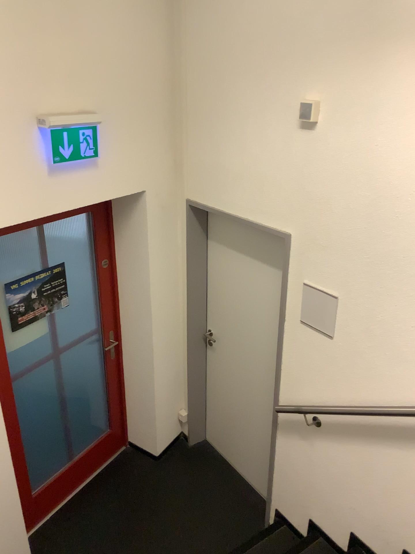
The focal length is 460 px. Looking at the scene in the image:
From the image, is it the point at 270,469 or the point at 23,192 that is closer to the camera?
the point at 23,192

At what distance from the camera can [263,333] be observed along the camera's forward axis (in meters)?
2.86

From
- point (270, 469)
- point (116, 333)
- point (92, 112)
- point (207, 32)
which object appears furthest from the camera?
point (116, 333)

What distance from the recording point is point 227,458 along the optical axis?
3551mm

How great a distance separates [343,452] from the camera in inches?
90.7

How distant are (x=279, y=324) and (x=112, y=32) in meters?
1.80

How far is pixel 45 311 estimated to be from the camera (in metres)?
2.72

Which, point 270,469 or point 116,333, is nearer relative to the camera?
point 270,469

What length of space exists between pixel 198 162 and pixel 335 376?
1.47 metres

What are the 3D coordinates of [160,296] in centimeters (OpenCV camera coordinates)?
(-32, 18, 317)

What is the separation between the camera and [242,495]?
127 inches

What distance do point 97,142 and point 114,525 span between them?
7.92 ft

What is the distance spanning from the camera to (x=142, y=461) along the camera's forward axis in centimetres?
357

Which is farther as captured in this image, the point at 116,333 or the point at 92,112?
the point at 116,333

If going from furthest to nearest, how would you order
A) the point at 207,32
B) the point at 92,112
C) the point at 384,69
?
the point at 207,32
the point at 92,112
the point at 384,69

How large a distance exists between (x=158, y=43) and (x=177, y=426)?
111 inches

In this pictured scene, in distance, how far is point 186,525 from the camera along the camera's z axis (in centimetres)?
300

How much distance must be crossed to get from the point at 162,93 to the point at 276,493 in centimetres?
255

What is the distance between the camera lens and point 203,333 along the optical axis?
3469mm

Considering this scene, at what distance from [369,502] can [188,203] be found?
2.01 meters

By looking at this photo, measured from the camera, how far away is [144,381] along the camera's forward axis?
3.33 meters

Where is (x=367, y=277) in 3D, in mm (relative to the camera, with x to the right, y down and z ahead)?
(685, 26, 1957)

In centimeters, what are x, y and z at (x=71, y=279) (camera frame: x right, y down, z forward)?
(-98, 6, 334)
